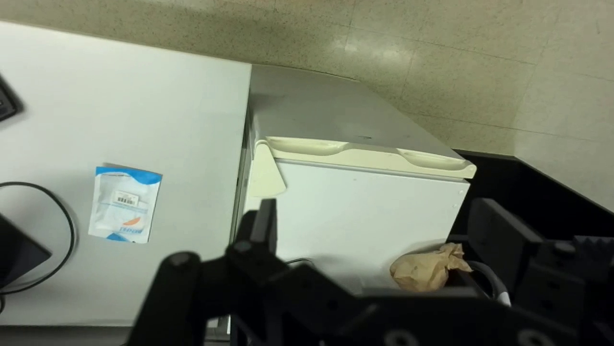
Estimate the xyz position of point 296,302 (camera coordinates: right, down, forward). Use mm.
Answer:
(-3, 32, 87)

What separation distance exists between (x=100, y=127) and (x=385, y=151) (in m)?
0.621

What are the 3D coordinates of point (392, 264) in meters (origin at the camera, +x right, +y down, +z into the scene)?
(0.205, 0.218, 0.848)

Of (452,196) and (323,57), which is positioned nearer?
(452,196)

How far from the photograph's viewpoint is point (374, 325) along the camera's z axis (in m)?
0.074

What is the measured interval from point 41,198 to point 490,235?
96.9cm

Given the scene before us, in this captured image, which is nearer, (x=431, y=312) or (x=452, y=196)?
(x=431, y=312)

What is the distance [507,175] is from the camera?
1.786m

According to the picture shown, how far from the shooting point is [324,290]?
0.089 meters

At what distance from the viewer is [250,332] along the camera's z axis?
0.110 metres

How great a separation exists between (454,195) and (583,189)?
180.7 cm

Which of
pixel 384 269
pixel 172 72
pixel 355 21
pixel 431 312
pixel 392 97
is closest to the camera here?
pixel 431 312

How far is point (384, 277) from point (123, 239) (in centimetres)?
66.5

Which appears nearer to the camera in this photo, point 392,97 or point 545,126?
point 392,97

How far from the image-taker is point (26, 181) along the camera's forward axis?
2.619 feet

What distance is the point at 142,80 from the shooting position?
74.3cm

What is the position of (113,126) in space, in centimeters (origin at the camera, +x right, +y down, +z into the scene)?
(-42.4, -10.6, 77.5)

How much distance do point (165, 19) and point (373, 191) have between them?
111.3 centimetres

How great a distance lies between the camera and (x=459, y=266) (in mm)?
787

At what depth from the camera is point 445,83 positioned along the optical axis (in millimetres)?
1650

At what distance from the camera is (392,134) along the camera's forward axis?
85.0 cm

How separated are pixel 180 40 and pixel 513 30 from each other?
1.449 m

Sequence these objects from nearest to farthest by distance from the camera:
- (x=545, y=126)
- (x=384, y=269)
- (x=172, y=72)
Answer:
(x=172, y=72), (x=384, y=269), (x=545, y=126)
